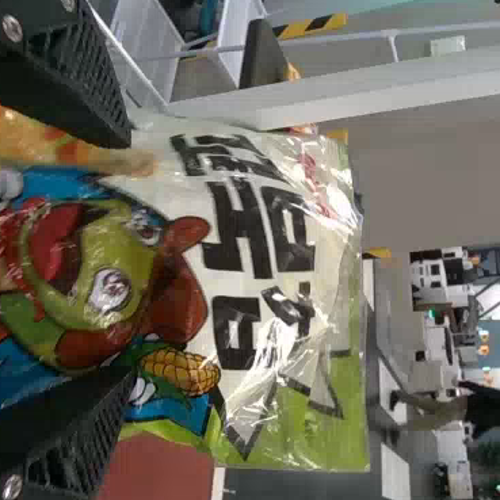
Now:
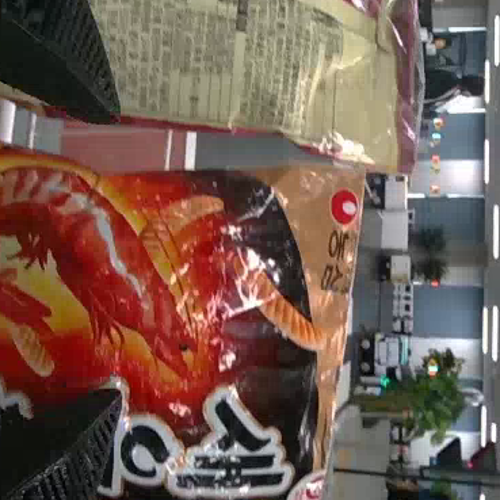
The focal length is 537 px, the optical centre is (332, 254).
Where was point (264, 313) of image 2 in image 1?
out of view
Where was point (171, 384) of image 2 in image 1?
out of view
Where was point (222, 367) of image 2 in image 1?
out of view
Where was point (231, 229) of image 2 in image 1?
out of view
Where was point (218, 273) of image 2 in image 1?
out of view
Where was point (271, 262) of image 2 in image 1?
out of view
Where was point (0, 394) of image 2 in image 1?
out of view
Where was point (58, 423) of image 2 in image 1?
on the gripper
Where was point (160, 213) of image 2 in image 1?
out of view
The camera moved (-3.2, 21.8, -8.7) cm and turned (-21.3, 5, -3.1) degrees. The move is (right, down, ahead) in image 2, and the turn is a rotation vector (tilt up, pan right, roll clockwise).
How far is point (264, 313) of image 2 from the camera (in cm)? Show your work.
In image 1: out of view, so can't triangulate
Depth ≈ 19.6 cm
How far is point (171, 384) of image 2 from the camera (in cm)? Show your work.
In image 1: out of view, so can't triangulate
Depth ≈ 18.6 cm
